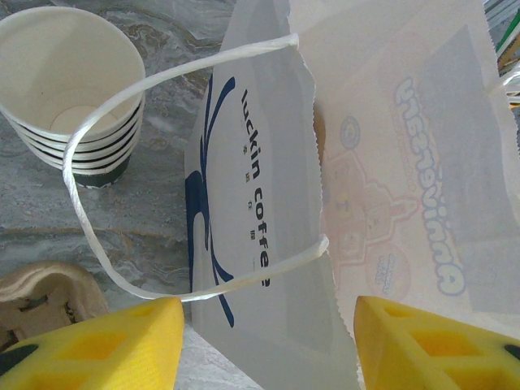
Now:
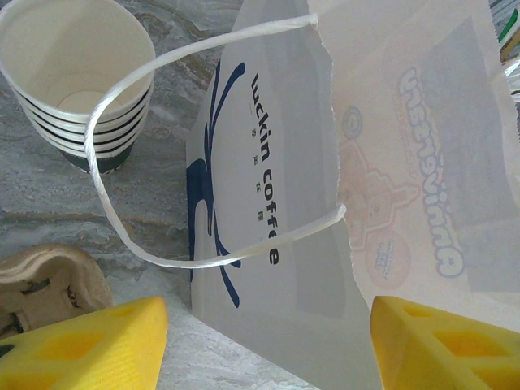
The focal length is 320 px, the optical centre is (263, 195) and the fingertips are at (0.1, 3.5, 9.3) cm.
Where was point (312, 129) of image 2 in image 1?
[297, 153]
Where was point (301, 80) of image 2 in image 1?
[286, 100]
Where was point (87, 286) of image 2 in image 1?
[83, 303]
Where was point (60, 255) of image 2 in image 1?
[56, 272]
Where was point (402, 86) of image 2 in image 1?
[399, 96]
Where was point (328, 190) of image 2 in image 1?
[312, 219]
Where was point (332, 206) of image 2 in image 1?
[315, 238]
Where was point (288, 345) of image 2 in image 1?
[279, 374]
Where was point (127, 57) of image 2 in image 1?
[118, 73]
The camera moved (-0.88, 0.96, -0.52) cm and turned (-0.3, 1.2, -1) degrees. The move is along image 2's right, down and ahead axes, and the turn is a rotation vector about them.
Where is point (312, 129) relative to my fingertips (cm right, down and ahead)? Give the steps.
In image 1: (297, 153)
Lens distortion: small
Without the rotation = (297, 153) rotated by (0.3, -1.2, 1) degrees = (291, 152)
Disparity in y = 152 - 129 = 23 px
Pixels from centre = 152 - 195 = -43 px
Depth = (focal length * move down - pixels from centre * move ahead) / disparity = (320 * 0.96 - (-43) * (-0.52)) / 23 = (307.2 - 22.36) / 23 = 284.84 / 23 = 12.4 cm
Right of the camera = (x - centre x) * depth / focal length = (312 - 263) * 12.4 / 320 = 1.9 cm
Down from the camera = (y - centre y) * depth / focal length = (129 - 195) * 12.4 / 320 = -2.6 cm
From the fingertips = (right, down, depth) - fingertips = (1.9, -2.6, 12.4) - (0.1, 3.5, 9.3) = (1.8, -6.1, 3.1) cm
Between the fingers? no
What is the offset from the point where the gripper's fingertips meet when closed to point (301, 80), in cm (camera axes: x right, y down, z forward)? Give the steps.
In image 1: (286, 100)
Lens distortion: small
Without the rotation = (286, 100) rotated by (0.3, -1.2, 1) degrees = (281, 99)
Disparity in x = 281 - 301 = -20 px
Pixels from centre = 281 - 263 = 18 px
Depth = (focal length * move right - pixels from centre * move ahead) / disparity = (320 * (-0.88) - 18 * (-0.52)) / (-20) = (-281.6 - (-9.36)) / (-20) = -272.24 / (-20) = 13.6 cm
Right of the camera = (x - centre x) * depth / focal length = (301 - 263) * 13.6 / 320 = 1.6 cm
Down from the camera = (y - centre y) * depth / focal length = (80 - 195) * 13.6 / 320 = -4.9 cm
From the fingertips = (right, down, depth) - fingertips = (1.6, -4.9, 13.6) - (0.1, 3.5, 9.3) = (1.5, -8.4, 4.3) cm
Between the fingers? no
